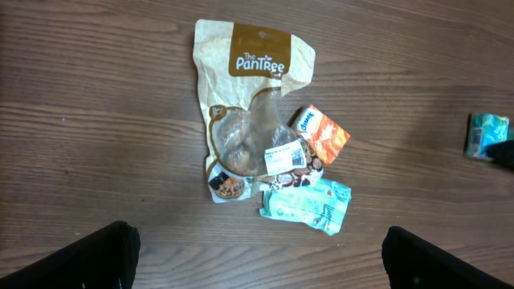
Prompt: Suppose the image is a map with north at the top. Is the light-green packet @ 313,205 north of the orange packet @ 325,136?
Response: no

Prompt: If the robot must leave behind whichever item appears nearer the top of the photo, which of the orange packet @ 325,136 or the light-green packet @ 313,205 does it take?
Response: the light-green packet

